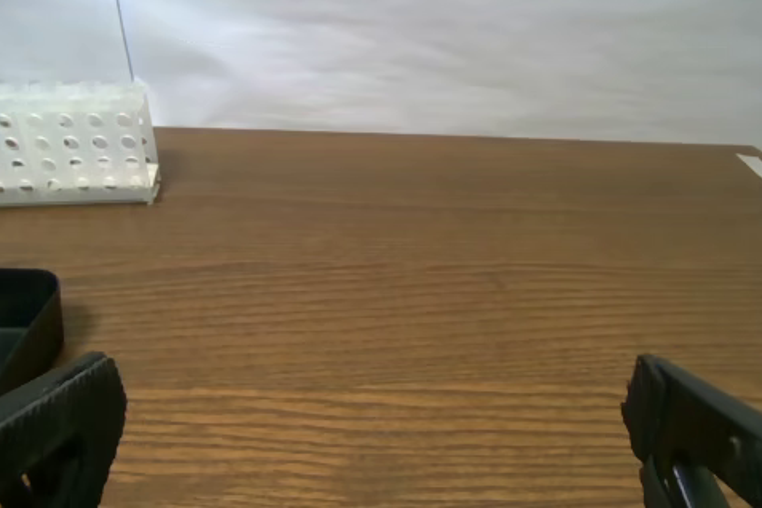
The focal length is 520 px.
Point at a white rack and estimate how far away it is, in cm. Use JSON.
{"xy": [8, 146], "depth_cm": 41.0}
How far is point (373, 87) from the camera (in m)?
0.598
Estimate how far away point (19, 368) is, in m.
0.263
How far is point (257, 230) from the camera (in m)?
0.438
